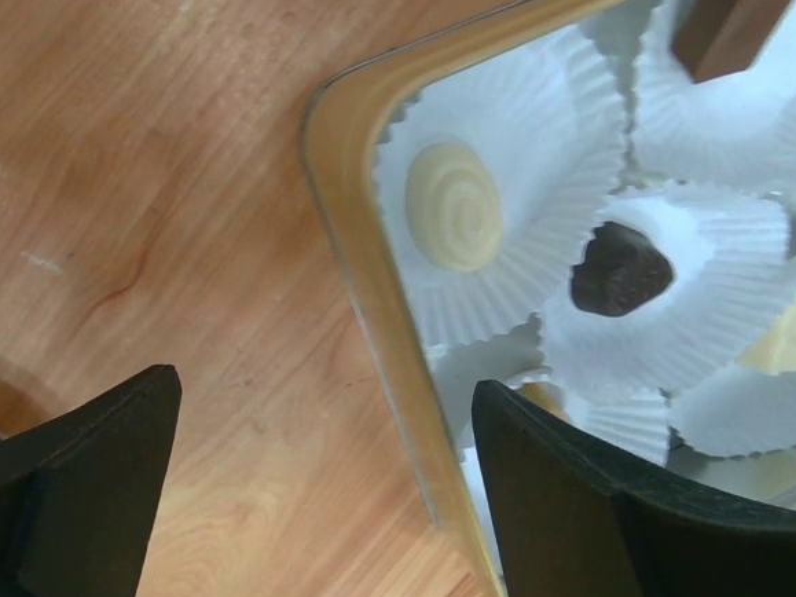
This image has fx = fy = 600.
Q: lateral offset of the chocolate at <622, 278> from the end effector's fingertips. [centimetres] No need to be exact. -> Right: 9 cm.
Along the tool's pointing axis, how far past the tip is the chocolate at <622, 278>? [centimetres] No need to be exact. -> 5 cm.
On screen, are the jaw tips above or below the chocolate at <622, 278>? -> Below.
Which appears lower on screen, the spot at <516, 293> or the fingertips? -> The fingertips.
